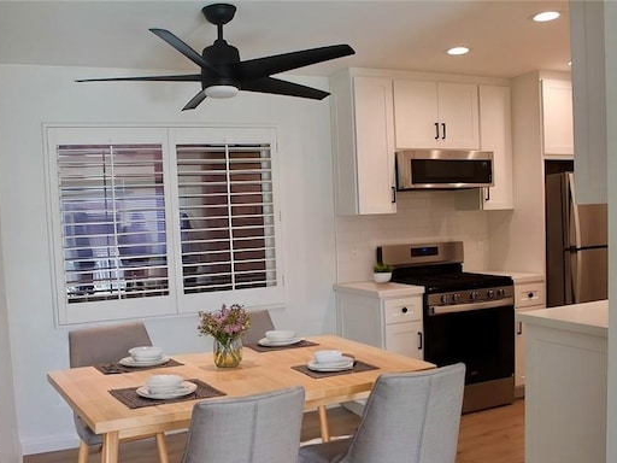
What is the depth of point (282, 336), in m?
3.336
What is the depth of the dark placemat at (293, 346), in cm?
333.6
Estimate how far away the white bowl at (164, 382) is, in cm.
244.1
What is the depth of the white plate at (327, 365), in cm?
273.8
